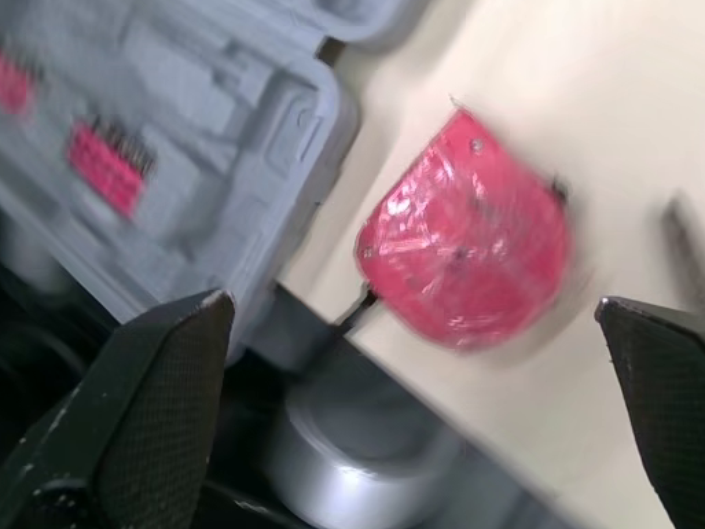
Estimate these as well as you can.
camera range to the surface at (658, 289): 0.142 metres.
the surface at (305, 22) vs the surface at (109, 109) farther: The surface at (109, 109).
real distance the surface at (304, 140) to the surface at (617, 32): 0.094 metres.
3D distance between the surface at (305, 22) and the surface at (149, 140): 0.080 metres.
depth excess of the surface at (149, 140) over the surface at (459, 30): 0.048 metres.
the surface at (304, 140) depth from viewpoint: 0.166 metres.
